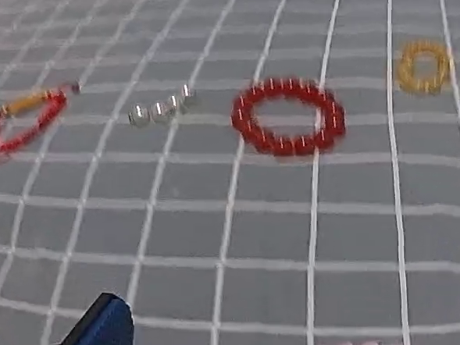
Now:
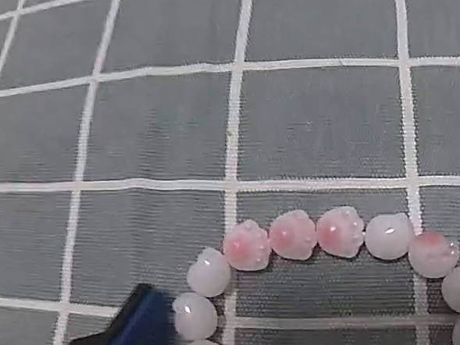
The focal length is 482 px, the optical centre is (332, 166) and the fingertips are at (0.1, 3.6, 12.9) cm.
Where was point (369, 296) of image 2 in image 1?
out of view
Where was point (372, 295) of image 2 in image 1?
out of view
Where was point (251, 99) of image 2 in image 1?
[319, 284]
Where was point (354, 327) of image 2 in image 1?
out of view
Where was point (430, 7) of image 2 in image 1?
[417, 232]
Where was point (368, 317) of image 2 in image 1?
out of view
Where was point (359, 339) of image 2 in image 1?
out of view
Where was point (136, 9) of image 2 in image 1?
[243, 222]
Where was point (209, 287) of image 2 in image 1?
out of view
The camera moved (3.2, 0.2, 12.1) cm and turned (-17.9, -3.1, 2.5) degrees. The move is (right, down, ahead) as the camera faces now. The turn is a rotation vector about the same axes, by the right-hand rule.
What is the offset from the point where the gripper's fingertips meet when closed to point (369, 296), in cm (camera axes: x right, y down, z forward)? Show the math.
Match in image 1: out of view, so can't triangulate
Depth by eye ≈ 11.7 cm
Right of the camera = (x − centre x) × depth ÷ focal length = (369 − 332) × 11.7 ÷ 482 = 0.9 cm
Down from the camera = (y − centre y) × depth ÷ focal length = (296 − 166) × 11.7 ÷ 482 = 3.2 cm
Offset = (right, down, depth) − fingertips = (0.9, 3.2, 11.7) − (0.1, 3.6, 12.9) = (0.8, -0.4, -1.2) cm
Would closing now pinch that exact spot? yes
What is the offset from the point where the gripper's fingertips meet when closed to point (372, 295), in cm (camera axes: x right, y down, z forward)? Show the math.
Match in image 1: out of view, so can't triangulate
Depth by eye ≈ 11.7 cm
Right of the camera = (x − centre x) × depth ÷ focal length = (372 − 332) × 11.7 ÷ 482 = 1.0 cm
Down from the camera = (y − centre y) × depth ÷ focal length = (295 − 166) × 11.7 ÷ 482 = 3.1 cm
Offset = (right, down, depth) − fingertips = (1.0, 3.1, 11.7) − (0.1, 3.6, 12.9) = (0.9, -0.5, -1.2) cm
Would closing now pinch that exact spot? yes
